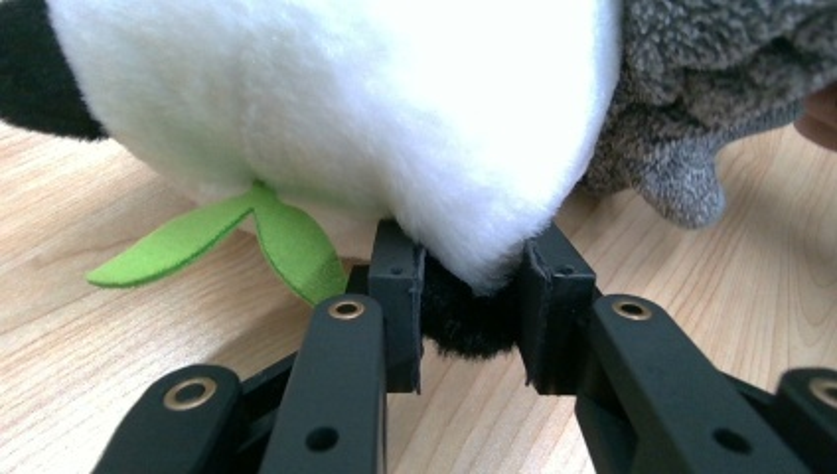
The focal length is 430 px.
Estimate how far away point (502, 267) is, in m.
0.090
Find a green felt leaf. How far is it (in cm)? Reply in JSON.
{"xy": [210, 232], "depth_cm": 9.3}
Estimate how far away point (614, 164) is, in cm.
15.4
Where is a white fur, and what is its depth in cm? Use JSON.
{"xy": [411, 111], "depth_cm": 8.4}
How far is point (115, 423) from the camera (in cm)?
11.0
